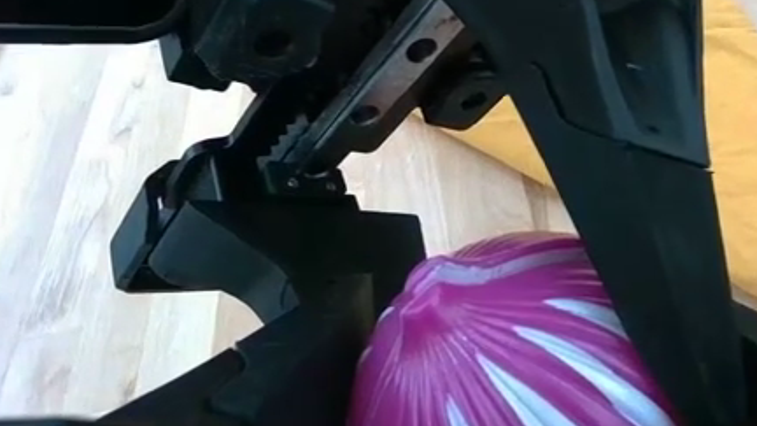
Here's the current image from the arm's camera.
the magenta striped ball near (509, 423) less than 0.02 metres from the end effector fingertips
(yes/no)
no
